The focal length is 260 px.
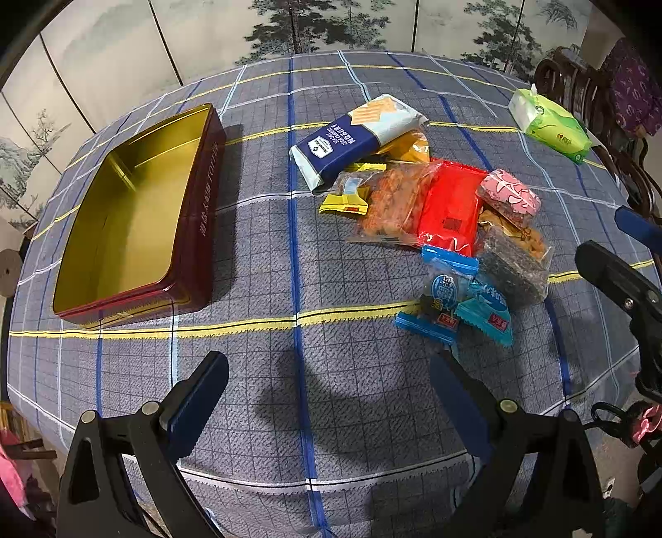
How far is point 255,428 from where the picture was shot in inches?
5.35

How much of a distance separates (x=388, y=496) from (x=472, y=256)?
171mm

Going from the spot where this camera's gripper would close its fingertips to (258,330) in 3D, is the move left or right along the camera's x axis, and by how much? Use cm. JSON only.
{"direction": "left", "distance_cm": 4.8}

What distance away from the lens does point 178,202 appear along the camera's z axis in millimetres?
222

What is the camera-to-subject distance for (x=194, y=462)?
12.4 cm

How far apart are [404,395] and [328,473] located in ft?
0.224

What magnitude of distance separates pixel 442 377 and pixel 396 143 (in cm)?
19.5

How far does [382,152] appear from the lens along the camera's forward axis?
20.0cm

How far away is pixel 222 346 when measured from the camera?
16.2 centimetres

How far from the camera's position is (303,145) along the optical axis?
21.1 cm

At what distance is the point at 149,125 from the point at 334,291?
475 mm

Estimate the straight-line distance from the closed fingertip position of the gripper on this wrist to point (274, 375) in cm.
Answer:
4.8

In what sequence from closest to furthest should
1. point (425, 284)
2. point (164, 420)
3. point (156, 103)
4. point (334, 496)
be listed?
point (164, 420) < point (334, 496) < point (425, 284) < point (156, 103)

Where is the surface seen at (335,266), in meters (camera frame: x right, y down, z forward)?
(0.004, -0.011, 0.180)

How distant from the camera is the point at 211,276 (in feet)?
0.599

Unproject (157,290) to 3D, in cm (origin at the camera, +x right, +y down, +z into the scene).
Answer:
(-10.8, 0.6, 13.3)

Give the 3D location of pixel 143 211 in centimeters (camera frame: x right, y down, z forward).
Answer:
(-21.2, -8.0, 22.5)

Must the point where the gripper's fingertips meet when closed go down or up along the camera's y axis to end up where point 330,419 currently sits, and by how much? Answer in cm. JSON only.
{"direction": "down", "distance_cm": 4.8}

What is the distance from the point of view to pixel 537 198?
14.8 cm

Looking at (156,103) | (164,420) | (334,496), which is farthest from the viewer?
(156,103)

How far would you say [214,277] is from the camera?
0.604 feet

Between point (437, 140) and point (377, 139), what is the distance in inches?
4.07

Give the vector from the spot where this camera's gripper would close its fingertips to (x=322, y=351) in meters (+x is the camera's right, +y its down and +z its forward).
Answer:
(-0.005, 0.009, 0.026)

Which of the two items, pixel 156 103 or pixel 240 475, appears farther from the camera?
pixel 156 103

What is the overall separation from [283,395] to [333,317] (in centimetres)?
6.0

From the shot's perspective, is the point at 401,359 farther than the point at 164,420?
Yes

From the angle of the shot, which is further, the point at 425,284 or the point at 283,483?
the point at 425,284
